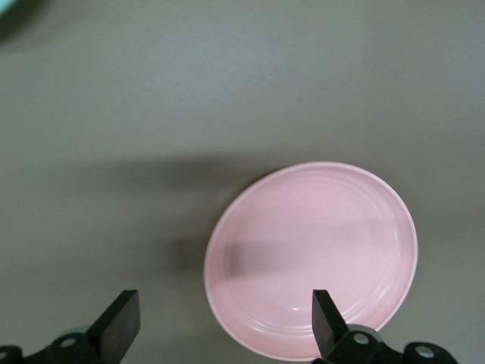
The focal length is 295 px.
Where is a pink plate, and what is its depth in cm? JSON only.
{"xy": [310, 249], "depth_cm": 28.7}
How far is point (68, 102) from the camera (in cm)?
23.2
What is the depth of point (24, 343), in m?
0.275
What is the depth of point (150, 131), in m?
0.245
